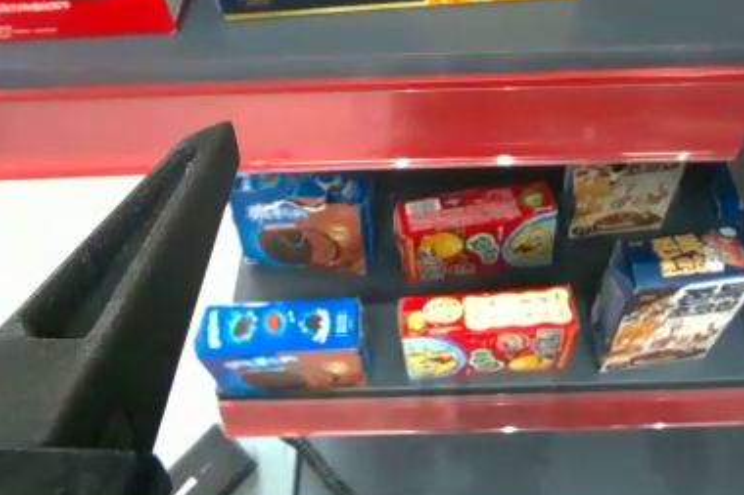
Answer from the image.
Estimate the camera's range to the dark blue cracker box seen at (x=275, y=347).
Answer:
About 502 millimeters.
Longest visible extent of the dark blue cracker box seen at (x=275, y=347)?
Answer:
About 129 millimeters.
